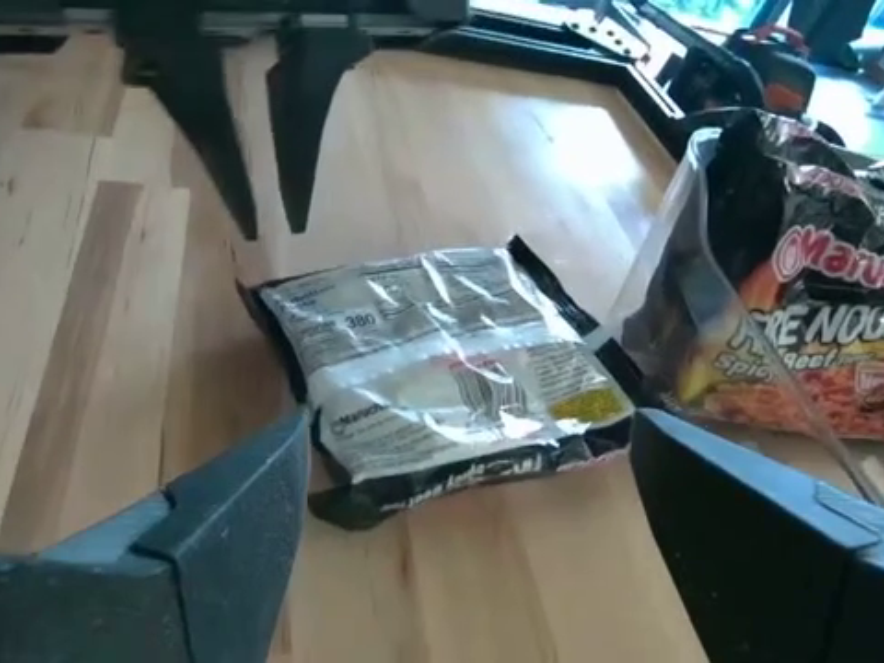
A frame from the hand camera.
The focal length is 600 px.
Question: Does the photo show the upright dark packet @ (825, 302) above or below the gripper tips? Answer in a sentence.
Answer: The upright dark packet @ (825, 302) appears above the gripper tips in the photo.

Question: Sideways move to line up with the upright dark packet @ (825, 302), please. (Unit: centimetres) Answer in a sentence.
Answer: Lining my fingers up with the upright dark packet @ (825, 302) takes a sideways move of 16.0 cm to the right.

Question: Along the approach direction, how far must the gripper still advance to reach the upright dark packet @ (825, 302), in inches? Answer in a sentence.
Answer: Along the gripper's pointing direction, the upright dark packet @ (825, 302) lies ahead of the fingertips by 5.7 in.

